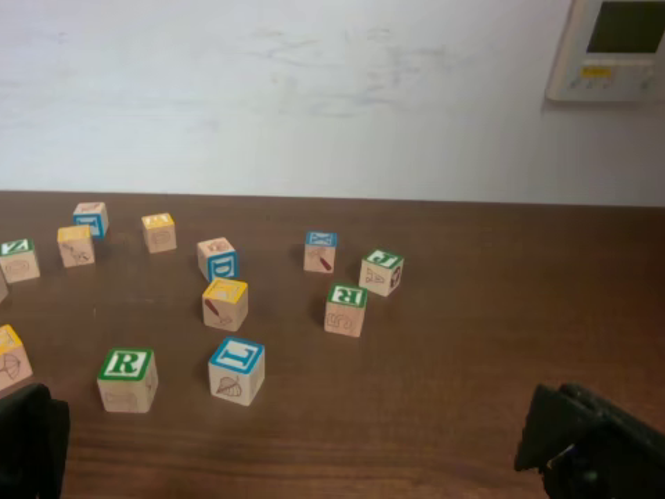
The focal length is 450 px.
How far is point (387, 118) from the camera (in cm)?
59.1
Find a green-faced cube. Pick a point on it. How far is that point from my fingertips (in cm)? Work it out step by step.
Where the fingertips would meet: at (273, 413), depth ≈ 9.5 cm
Green-faced cube: at (129, 374), depth ≈ 29.4 cm
Forward = object depth − fingertip depth = 29.4 − 9.5 = 19.9 cm
Right of the fingertips ≈ -9.5 cm
Down from the fingertips ≈ 4.9 cm
Distance = √(forward² + right² + down²) = √(19.9² + (-9.5)² + 4.9²) = 22.6 cm
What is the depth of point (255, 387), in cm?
32.2
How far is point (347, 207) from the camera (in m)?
0.622
